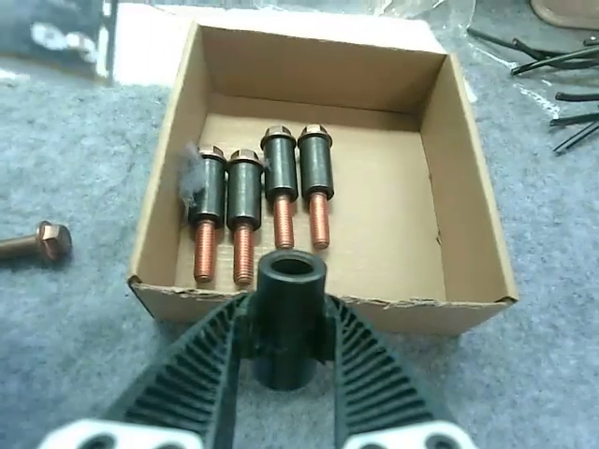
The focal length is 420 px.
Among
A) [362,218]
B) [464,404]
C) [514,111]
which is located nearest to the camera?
[464,404]

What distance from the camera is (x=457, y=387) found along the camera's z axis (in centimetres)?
19.8

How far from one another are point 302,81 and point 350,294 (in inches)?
5.28

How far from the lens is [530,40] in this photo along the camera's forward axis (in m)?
0.349

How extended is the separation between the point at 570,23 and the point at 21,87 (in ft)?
1.399

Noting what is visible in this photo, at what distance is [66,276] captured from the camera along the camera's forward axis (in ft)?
0.654

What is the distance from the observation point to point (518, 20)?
0.363 meters

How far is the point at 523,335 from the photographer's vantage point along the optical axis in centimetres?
21.6

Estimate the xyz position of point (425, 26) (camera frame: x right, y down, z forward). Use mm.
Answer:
(91, -157, 335)

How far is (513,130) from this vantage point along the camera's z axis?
291mm

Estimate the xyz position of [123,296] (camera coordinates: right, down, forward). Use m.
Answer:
(-0.088, 0.033, 0.198)

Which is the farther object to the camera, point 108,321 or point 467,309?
point 108,321

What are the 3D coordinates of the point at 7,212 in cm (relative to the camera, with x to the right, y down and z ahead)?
(-15.2, -0.6, 21.2)

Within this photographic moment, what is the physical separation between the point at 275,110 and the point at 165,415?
22.0 centimetres

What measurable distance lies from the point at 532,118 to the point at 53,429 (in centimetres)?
33.1

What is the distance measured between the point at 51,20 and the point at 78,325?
22.2 cm

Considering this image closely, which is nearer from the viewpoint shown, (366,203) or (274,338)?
(274,338)

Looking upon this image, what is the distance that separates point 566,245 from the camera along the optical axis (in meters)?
0.248

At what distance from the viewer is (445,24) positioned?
337 millimetres

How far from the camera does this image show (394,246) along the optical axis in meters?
0.230

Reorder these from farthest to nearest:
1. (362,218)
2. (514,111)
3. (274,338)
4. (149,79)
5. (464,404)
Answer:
(514,111), (149,79), (362,218), (464,404), (274,338)

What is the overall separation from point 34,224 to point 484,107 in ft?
0.942

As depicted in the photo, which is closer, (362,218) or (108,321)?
(108,321)
